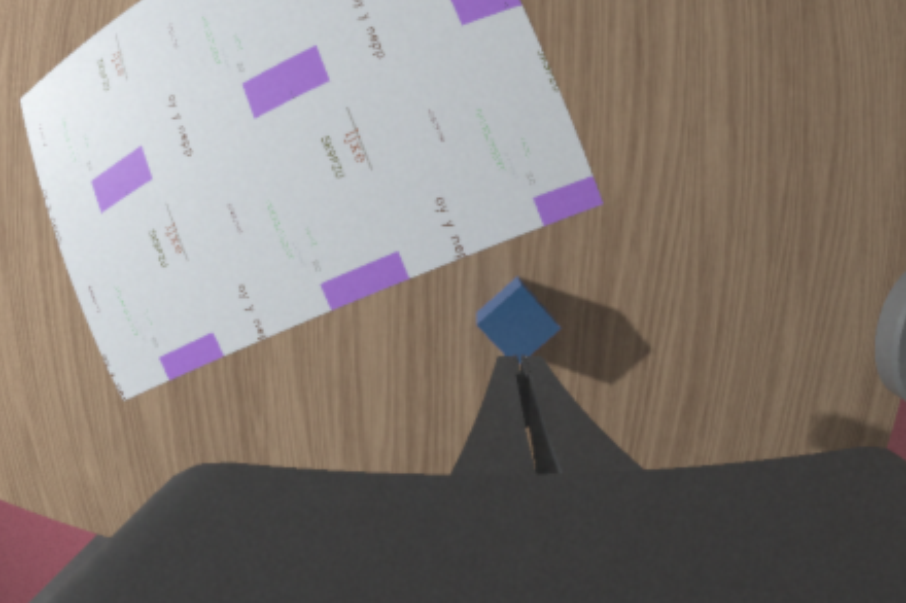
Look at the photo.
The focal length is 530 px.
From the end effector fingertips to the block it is 62 millimetres.
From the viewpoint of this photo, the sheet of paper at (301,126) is 235 millimetres away.
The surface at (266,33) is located 209 millimetres from the end effector's fingertips.
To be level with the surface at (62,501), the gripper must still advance 84 millimetres.
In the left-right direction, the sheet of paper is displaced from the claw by 101 millimetres to the left.
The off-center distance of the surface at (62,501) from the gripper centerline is 323 millimetres to the left.
